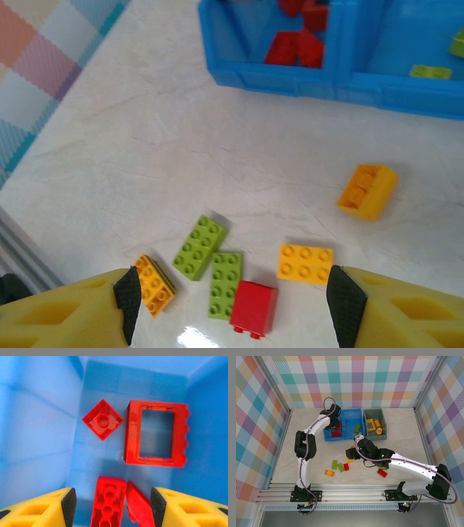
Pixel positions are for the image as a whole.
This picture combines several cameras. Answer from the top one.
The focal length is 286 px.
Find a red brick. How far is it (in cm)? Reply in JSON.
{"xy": [253, 310], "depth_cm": 24.7}
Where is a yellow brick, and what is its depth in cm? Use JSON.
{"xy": [304, 263], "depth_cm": 25.5}
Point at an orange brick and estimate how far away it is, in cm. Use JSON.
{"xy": [153, 285], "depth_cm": 30.6}
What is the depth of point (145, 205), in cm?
37.3
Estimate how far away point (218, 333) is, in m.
0.280
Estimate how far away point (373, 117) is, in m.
0.299
